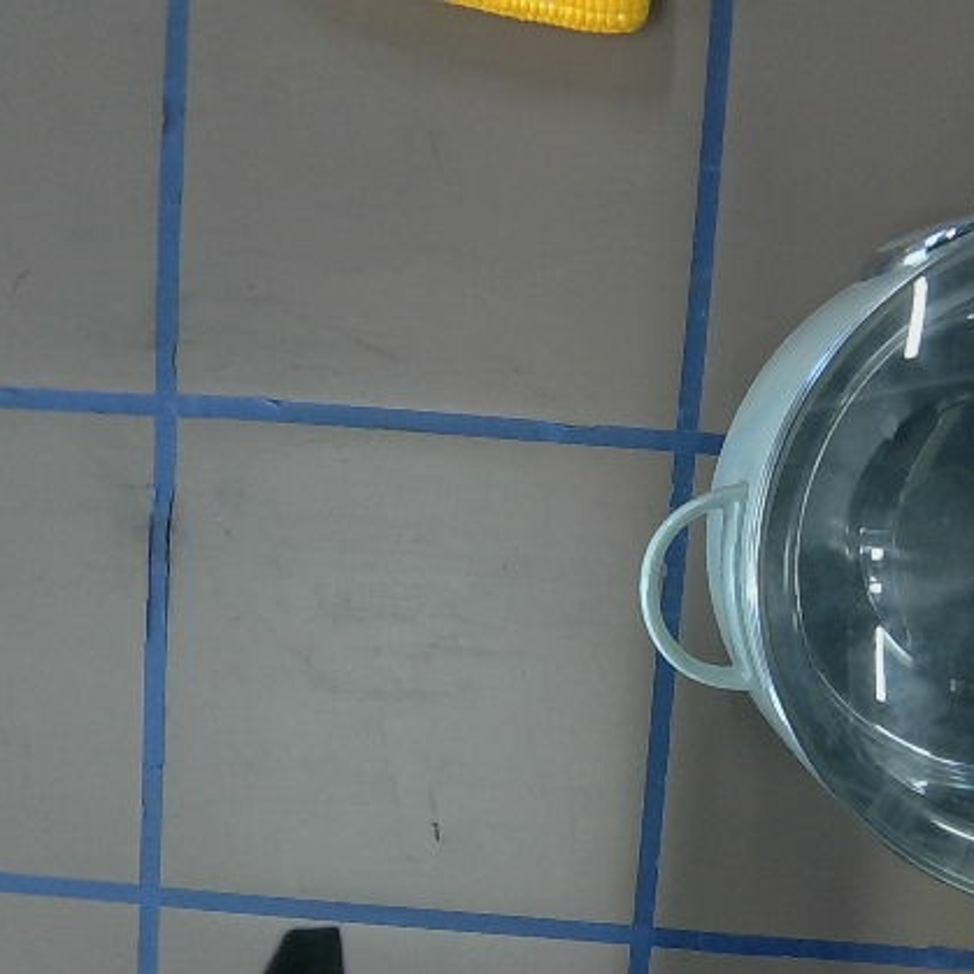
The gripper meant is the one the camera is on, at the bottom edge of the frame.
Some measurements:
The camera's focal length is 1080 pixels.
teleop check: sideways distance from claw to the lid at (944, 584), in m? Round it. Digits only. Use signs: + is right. 0.14
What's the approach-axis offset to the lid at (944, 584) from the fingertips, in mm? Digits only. 296
